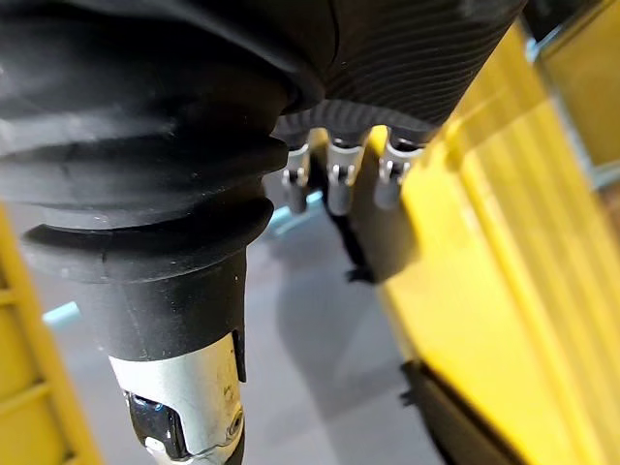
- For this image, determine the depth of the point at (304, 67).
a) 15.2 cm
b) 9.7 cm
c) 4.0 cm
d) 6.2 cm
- d
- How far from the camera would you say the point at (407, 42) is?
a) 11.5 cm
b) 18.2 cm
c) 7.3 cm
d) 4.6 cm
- c
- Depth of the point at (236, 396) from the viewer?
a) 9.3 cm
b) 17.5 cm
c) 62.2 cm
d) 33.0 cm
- a
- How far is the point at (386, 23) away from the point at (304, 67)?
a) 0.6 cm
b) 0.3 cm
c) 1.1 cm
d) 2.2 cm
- d
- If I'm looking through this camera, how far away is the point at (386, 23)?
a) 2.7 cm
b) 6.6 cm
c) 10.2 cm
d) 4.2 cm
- b
